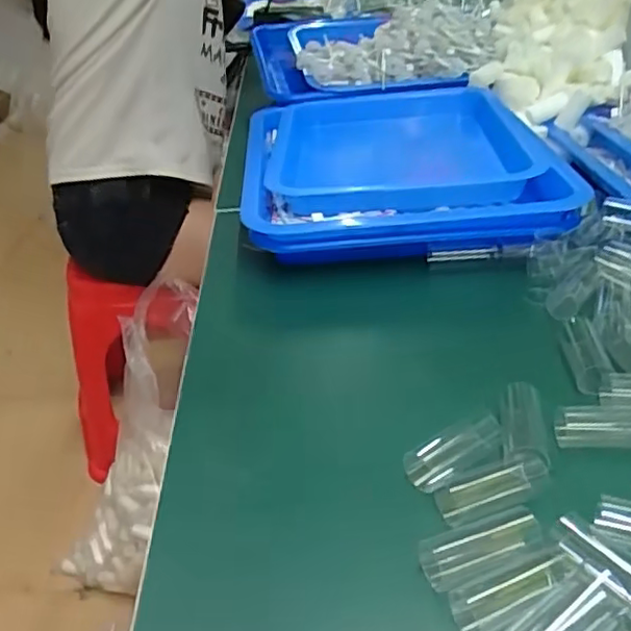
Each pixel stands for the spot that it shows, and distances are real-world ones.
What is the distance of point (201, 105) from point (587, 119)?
641 mm

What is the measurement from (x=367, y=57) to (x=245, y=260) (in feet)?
1.31

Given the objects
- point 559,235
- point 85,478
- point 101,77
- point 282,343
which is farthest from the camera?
point 85,478

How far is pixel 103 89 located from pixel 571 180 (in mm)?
794

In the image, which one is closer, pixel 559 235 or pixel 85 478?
pixel 559 235

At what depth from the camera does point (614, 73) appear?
69.5 centimetres

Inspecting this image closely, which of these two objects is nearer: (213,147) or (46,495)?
(213,147)

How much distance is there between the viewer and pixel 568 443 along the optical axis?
0.33 m

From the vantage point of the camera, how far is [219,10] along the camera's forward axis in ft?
3.42

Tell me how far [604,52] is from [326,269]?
45.1 centimetres

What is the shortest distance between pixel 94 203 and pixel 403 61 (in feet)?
1.74

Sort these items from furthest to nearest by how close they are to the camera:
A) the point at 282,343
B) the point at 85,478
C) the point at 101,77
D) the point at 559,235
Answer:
the point at 85,478
the point at 101,77
the point at 559,235
the point at 282,343

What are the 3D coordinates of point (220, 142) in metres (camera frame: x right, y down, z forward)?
(-0.170, -0.310, 1.166)

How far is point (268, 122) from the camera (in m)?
0.74

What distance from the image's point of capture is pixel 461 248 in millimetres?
494

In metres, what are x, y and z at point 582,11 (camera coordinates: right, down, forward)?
(0.314, -0.356, 0.767)

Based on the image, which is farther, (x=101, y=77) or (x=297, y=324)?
(x=101, y=77)

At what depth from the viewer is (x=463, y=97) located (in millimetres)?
723

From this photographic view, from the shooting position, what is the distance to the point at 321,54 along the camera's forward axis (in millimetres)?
794

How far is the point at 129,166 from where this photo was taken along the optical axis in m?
1.01

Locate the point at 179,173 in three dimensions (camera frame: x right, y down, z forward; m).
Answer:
(-0.217, -0.227, 1.044)

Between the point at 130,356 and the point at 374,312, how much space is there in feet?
1.82

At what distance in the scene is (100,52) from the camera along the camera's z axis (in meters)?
1.01
